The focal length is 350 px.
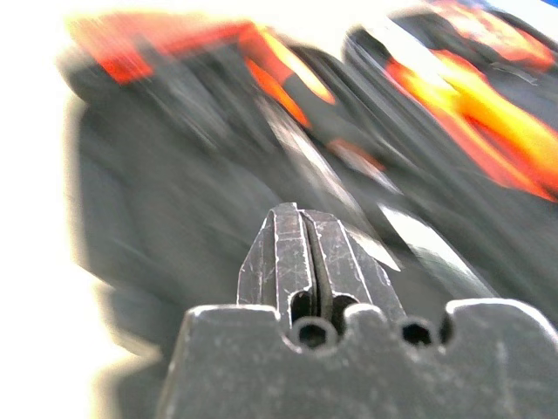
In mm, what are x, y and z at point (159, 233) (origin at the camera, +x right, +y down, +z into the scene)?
(-56, 13, 168)

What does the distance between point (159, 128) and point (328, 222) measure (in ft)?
0.466

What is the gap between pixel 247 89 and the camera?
0.694ft

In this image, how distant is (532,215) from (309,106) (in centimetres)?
13.1

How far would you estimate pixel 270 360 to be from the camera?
0.052m

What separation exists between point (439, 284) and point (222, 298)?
0.329ft

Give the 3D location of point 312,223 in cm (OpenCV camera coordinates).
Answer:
(1.0, 0.4, 8.9)

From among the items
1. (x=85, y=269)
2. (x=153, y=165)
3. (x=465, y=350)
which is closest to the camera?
(x=465, y=350)

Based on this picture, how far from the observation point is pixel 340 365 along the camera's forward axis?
0.168ft

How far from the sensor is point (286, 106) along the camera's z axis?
0.689 ft

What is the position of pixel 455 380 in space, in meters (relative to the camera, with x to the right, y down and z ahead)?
(0.026, 0.025, 0.049)

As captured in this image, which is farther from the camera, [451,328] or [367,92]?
[367,92]

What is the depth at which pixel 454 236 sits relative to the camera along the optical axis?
0.171m

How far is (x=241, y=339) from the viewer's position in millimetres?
56

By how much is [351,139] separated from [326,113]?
23 mm

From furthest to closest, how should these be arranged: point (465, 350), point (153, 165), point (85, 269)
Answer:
point (153, 165), point (85, 269), point (465, 350)

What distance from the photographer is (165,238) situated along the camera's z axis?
166 millimetres

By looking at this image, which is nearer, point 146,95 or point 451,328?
point 451,328

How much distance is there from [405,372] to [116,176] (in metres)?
0.179

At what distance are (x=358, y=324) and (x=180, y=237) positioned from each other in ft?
0.401

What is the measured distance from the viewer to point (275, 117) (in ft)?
0.684

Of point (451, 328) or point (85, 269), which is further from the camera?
point (85, 269)

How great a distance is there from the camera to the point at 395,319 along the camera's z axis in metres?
0.066
